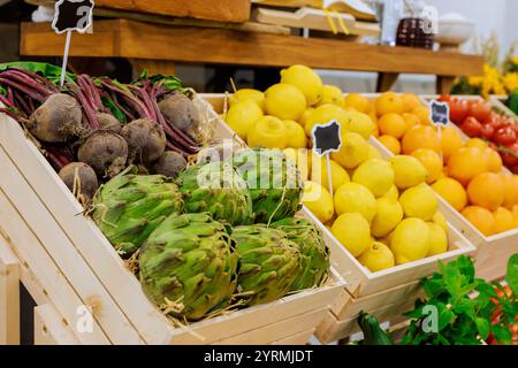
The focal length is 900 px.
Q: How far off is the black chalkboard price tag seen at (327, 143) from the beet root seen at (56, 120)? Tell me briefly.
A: Roughly 42 centimeters.
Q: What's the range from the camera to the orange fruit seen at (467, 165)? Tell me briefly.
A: 158 centimeters, roughly.
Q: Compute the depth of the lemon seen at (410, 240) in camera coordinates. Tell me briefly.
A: 135 centimeters, roughly.
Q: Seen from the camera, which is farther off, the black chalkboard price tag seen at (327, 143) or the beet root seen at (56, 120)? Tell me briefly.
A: The black chalkboard price tag is further.
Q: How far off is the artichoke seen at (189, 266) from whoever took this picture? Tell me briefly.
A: 94 centimeters from the camera.
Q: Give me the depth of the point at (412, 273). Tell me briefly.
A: That's 132 centimeters.
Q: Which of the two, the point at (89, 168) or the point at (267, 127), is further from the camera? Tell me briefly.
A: The point at (267, 127) is further away.
